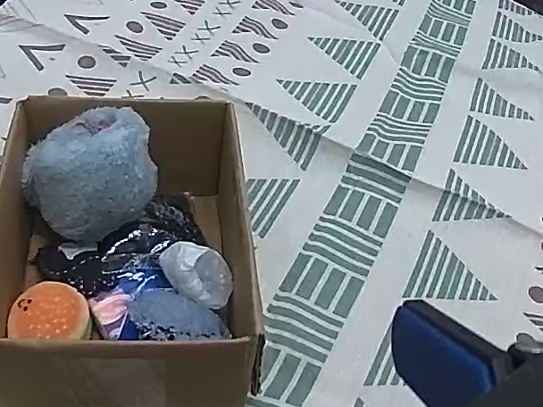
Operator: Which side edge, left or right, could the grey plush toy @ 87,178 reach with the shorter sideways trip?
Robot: Left
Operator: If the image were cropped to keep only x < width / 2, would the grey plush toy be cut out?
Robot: No
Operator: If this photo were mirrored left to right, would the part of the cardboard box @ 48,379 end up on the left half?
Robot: No
